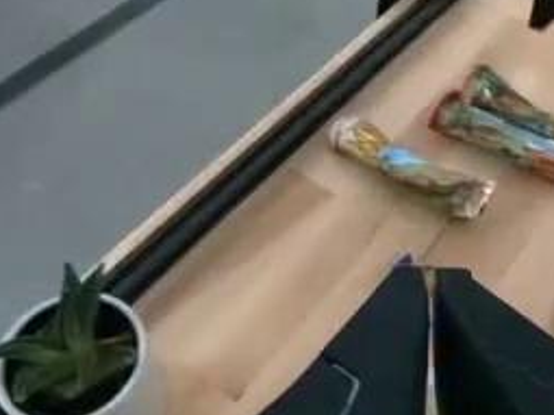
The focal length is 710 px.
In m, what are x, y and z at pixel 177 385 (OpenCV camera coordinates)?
(-0.059, 0.107, 0.442)

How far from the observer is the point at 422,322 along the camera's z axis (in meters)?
0.08

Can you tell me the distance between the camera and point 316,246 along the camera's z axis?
496 millimetres

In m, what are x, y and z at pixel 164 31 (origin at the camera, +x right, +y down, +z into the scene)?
(-0.303, -0.483, 1.958)

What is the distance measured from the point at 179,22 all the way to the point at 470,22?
4.765 ft

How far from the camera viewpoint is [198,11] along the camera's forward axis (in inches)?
79.05

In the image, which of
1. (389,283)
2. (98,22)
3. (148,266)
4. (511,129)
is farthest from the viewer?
(98,22)

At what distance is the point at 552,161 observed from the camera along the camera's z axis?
1.687 feet

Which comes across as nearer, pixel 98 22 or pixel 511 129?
pixel 511 129

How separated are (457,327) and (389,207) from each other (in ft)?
1.43

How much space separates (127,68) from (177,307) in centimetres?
149.4

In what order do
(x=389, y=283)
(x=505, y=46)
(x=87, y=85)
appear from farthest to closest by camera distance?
(x=87, y=85)
(x=505, y=46)
(x=389, y=283)

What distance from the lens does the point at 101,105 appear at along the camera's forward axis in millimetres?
1795

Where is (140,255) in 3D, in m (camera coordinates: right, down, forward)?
(-0.088, 0.031, 0.482)

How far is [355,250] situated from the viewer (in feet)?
1.62

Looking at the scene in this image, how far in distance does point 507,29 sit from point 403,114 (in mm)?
156

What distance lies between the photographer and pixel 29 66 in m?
1.89

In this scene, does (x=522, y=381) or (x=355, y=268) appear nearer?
(x=522, y=381)

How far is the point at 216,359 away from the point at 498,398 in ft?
1.29

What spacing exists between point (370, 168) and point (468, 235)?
92 millimetres

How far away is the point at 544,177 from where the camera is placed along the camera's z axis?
0.53 m

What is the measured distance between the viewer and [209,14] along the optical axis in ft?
6.56

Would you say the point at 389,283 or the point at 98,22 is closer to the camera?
the point at 389,283
